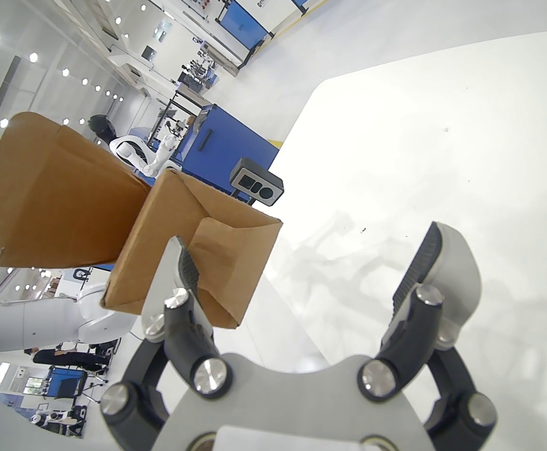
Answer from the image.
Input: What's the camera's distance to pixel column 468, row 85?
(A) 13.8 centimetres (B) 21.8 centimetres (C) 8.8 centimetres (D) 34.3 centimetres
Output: (D) 34.3 centimetres
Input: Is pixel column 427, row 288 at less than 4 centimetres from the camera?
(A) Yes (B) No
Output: (B) No
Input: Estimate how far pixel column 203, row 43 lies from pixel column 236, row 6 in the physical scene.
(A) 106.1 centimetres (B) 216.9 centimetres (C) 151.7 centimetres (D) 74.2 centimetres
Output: (A) 106.1 centimetres
